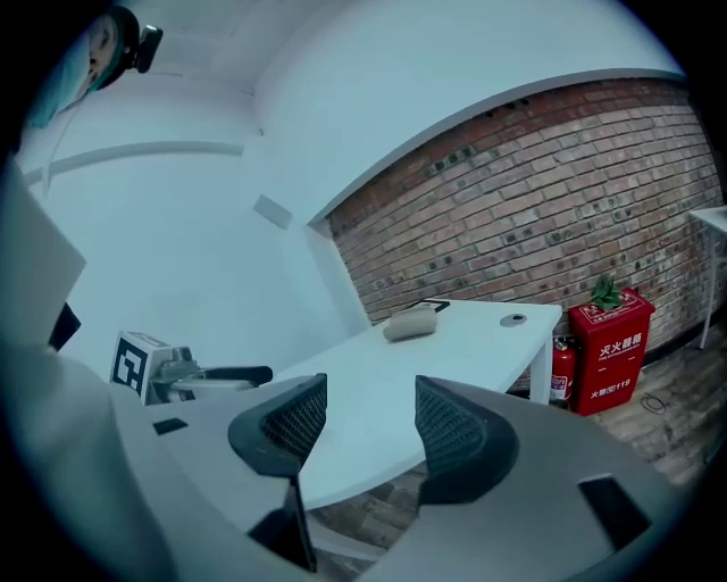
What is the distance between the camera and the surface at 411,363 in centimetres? The camera sees the surface at 411,363 at a depth of 39.4 cm.
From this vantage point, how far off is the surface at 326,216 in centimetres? Looking through the camera, the surface at 326,216 is about 106.7 cm away.
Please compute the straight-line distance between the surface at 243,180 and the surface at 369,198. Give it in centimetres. The 3D distance between the surface at 243,180 and the surface at 369,198 comes to 82.3 cm.
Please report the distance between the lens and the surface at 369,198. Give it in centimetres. The z-distance from the camera to the surface at 369,198 is 87.2 cm.
